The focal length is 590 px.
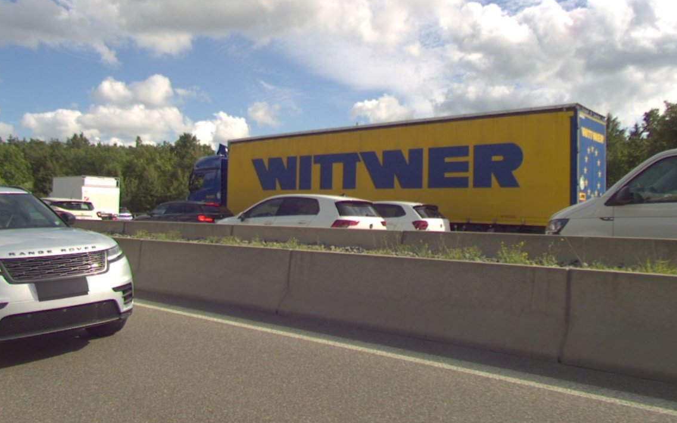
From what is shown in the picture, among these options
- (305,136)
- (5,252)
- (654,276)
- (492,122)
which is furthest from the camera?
(305,136)

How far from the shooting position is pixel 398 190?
18627 mm

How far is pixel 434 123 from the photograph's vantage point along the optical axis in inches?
702

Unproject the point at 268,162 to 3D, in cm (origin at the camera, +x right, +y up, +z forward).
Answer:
(-264, 180, 2220)

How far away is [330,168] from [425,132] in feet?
12.4

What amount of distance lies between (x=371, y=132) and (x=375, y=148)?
53 centimetres

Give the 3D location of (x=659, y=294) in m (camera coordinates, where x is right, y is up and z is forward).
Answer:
(2.63, -0.66, 5.03)

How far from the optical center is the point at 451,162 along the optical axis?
1749 cm

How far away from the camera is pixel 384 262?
671cm

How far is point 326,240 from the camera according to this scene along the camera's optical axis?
8885mm

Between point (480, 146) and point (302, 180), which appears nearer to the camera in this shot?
point (480, 146)

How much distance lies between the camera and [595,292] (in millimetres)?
5301

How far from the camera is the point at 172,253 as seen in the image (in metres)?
9.24

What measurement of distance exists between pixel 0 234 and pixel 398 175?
42.3ft

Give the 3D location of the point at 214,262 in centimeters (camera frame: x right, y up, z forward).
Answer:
(-180, -71, 856)

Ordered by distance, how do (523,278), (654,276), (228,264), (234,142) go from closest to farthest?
(654,276), (523,278), (228,264), (234,142)

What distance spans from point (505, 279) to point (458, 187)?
11.7 meters

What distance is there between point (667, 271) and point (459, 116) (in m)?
12.5

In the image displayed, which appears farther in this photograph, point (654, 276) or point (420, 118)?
point (420, 118)

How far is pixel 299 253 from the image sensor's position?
24.8ft

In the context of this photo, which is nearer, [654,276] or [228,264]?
[654,276]

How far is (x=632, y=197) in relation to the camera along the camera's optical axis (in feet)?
24.5

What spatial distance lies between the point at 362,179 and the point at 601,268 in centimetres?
1361
